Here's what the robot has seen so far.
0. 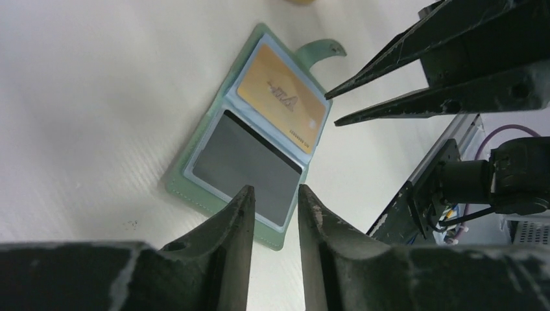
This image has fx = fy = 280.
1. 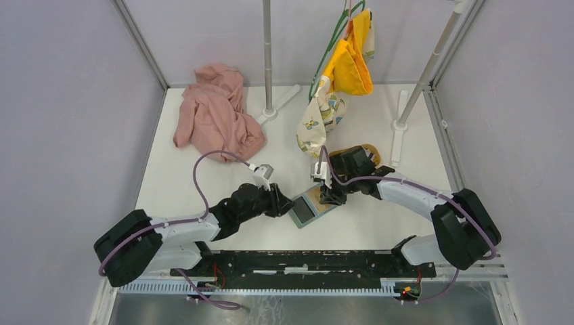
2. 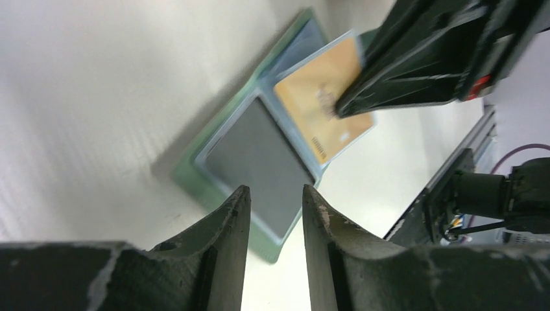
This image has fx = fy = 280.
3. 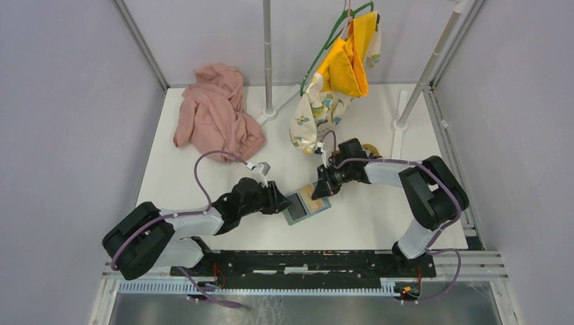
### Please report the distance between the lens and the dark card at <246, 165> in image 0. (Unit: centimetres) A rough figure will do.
approximately 21 cm

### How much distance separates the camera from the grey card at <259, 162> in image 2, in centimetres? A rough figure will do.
approximately 19 cm

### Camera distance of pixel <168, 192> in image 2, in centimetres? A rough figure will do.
approximately 15 cm

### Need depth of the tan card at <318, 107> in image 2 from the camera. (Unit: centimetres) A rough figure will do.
approximately 19 cm

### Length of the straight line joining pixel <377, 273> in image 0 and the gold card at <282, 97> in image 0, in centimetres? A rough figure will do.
approximately 20 cm

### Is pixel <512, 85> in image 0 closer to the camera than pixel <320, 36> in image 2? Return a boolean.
true

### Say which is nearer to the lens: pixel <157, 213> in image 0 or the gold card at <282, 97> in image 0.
pixel <157, 213> in image 0

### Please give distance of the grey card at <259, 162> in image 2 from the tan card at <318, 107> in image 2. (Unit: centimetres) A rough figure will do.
approximately 5 cm

